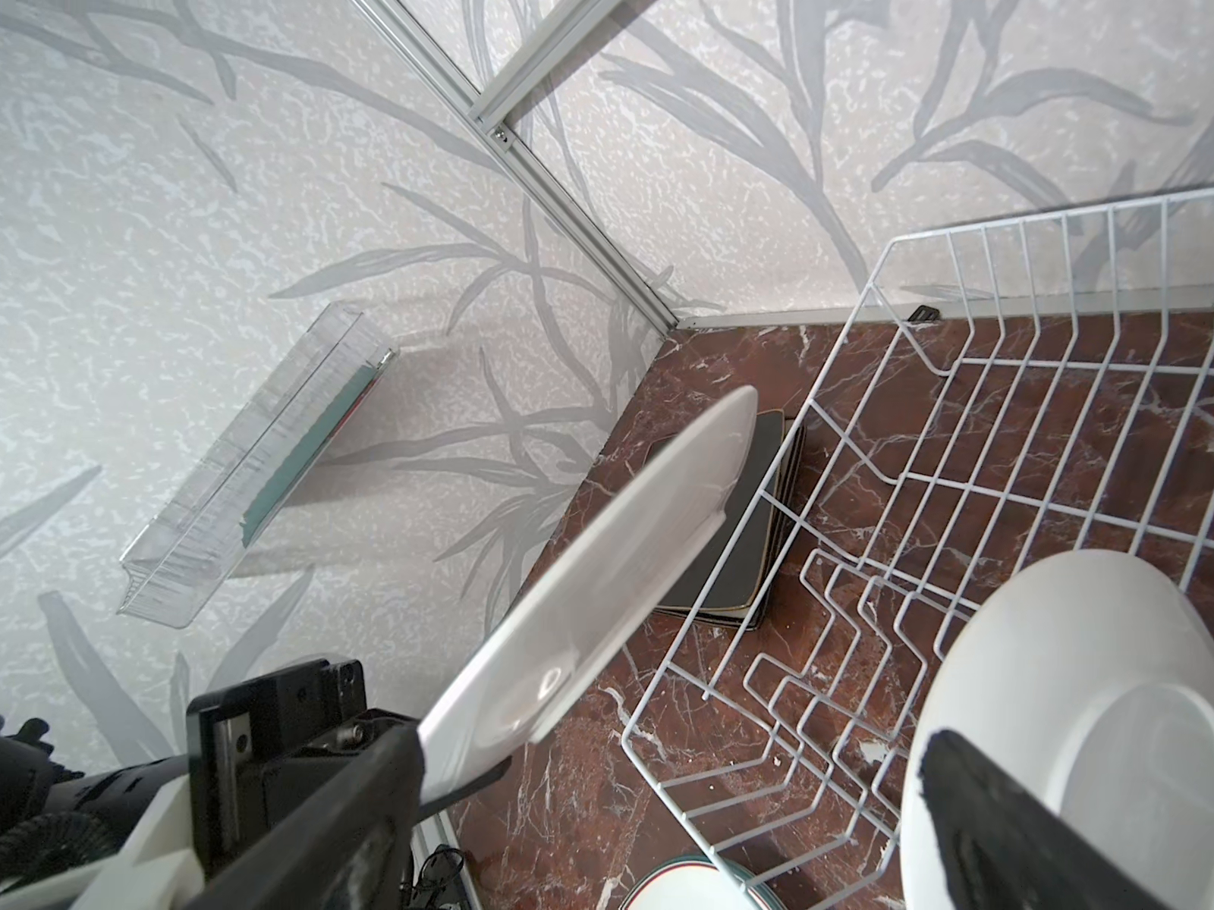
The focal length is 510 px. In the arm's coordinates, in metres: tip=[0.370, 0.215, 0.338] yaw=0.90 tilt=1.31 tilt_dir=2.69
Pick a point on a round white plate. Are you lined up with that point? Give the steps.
Round white plate: pixel (1080, 684)
Going straight down, the gripper lands at: (1034, 897)
Gap right in the picture ≈ 0.067 m
Gap up in the picture ≈ 0.044 m
Picture right, in the arm's axes = (cos(yaw), sin(yaw)) = (cos(0.90), sin(0.90)) = (0.622, 0.783)
Picture up, in the arm's axes = (-sin(yaw), cos(yaw)) = (-0.783, 0.622)
Move = gap right × picture right + gap up × picture up = 0.067 × (0.622, 0.783) + 0.044 × (-0.783, 0.622) = (0.007, 0.080) m
Goal = tip + move = (0.370, 0.215) + (0.007, 0.080) = (0.377, 0.295) m
Length of the move = √(0.007² + 0.080²) = 0.080 m
Lined up (within 0.02 m)? 0.080 ≥ 0.02, so no
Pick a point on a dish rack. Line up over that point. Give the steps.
Dish rack: pixel (1035, 425)
Going straight down, the gripper lands at: (1034, 897)
Gap right in the picture ≈ 0.124 m
Gap up in the picture ≈ 0.264 m
Picture right, in the arm's axes = (cos(yaw), sin(yaw)) = (cos(0.90), sin(0.90)) = (0.622, 0.783)
Picture up, in the arm's axes = (-sin(yaw), cos(yaw)) = (-0.783, 0.622)
Move = gap right × picture right + gap up × picture up = 0.124 × (0.622, 0.783) + 0.264 × (-0.783, 0.622) = (-0.130, 0.261) m
Goal = tip + move = (0.370, 0.215) + (-0.130, 0.261) = (0.240, 0.476) m
Length of the move = √((-0.130)² + 0.261²) = 0.292 m
Lined up before the move (within 0.02 m)? 0.292 ≥ 0.02, so no
